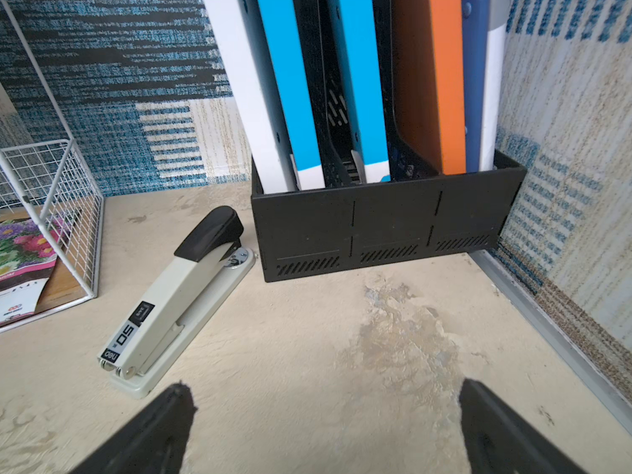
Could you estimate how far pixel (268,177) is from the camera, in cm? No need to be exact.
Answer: Its depth is about 25 cm.
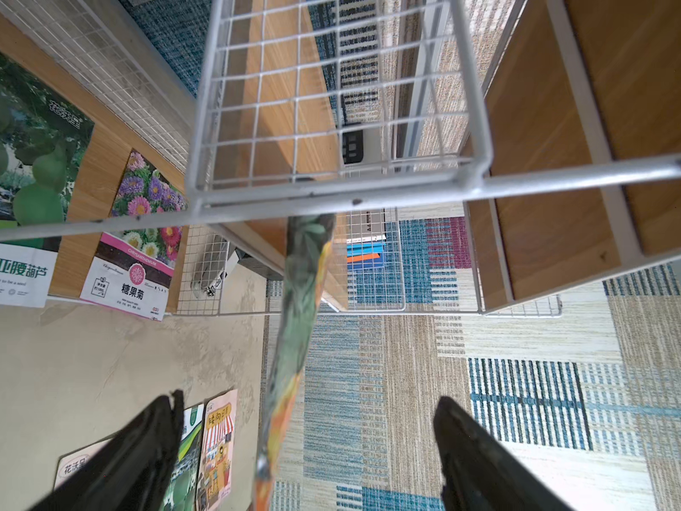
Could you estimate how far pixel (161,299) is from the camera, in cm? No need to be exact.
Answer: Its depth is about 35 cm.
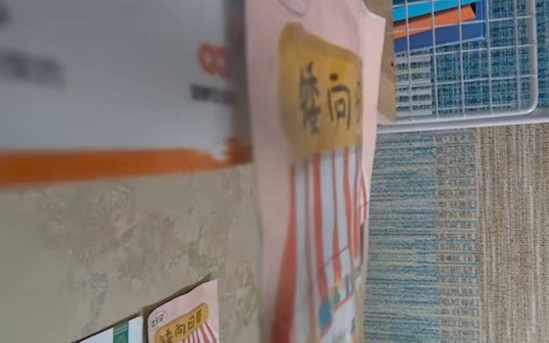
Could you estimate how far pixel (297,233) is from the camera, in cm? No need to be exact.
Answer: Its depth is about 10 cm.
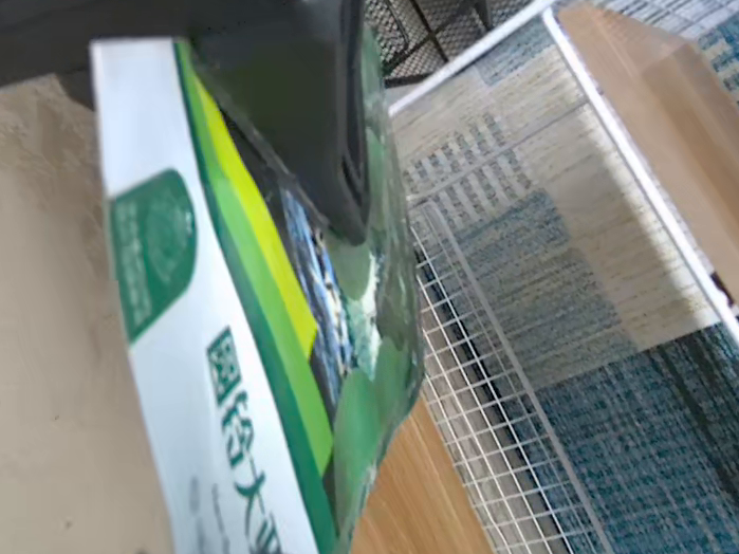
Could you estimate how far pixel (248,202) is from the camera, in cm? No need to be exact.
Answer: Its depth is about 11 cm.
